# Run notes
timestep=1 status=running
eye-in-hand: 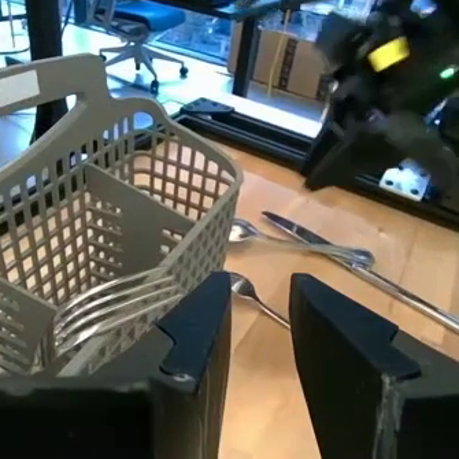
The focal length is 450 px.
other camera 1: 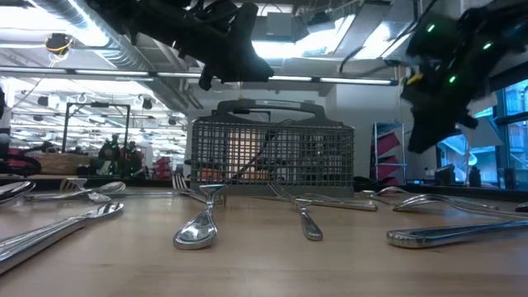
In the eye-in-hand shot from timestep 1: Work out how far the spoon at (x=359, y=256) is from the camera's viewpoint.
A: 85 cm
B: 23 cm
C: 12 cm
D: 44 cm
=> D
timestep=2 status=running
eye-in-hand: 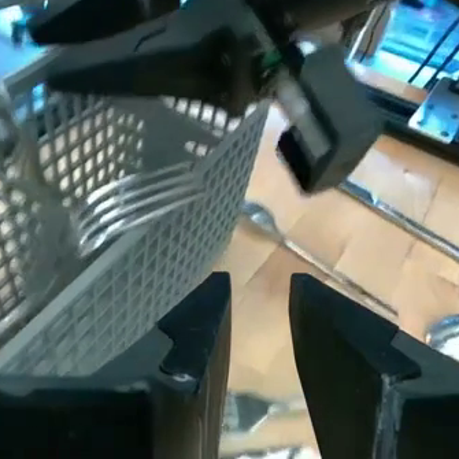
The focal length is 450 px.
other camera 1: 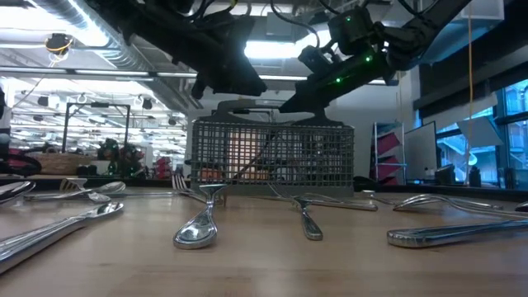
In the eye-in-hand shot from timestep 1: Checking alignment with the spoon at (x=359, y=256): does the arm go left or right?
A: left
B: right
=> B
